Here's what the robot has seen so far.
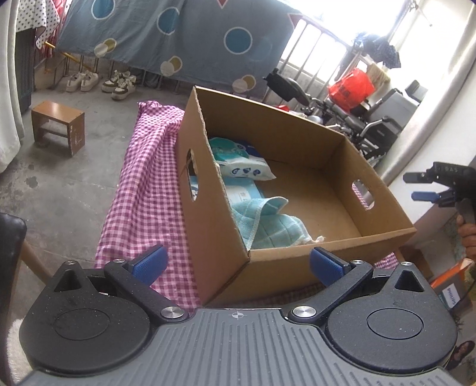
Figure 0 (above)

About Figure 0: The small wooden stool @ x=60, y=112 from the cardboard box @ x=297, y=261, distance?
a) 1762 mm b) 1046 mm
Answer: b
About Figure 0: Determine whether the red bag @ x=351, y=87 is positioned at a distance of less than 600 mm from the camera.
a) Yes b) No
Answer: b
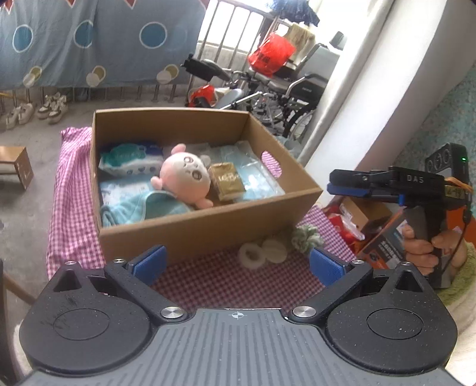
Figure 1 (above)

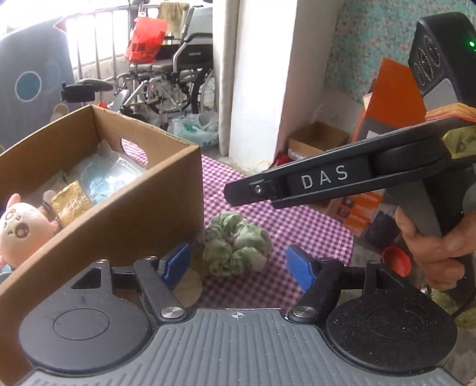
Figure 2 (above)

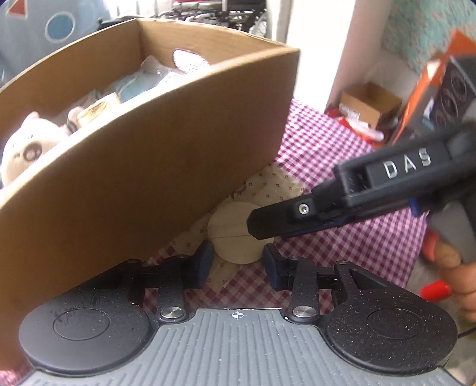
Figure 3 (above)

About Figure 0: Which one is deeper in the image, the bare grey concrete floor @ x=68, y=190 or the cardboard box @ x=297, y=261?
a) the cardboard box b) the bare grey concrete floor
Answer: b
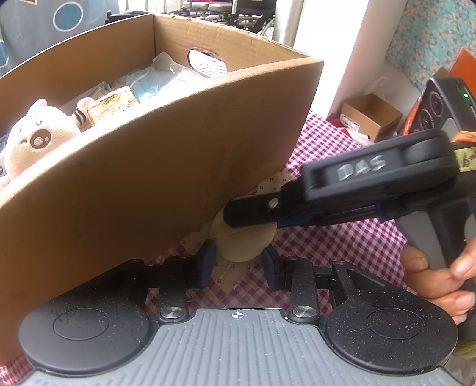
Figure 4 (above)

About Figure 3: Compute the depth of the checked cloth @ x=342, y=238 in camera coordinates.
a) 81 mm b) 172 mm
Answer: b
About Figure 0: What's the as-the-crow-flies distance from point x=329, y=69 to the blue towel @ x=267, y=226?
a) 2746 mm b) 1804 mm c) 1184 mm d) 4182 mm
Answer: b
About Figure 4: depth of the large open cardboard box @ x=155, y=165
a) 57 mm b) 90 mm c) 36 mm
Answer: b
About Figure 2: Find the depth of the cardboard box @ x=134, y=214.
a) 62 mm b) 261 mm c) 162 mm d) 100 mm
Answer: c
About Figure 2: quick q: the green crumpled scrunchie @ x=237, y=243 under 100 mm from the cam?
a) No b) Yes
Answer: a
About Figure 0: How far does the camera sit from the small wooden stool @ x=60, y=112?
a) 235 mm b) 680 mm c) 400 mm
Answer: b
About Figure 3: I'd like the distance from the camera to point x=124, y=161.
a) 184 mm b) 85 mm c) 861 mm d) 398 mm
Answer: b
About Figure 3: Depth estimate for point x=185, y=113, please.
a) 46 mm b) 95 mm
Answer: b
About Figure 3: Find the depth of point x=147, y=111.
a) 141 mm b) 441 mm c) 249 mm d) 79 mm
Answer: d
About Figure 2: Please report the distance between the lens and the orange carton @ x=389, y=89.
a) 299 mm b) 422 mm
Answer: b
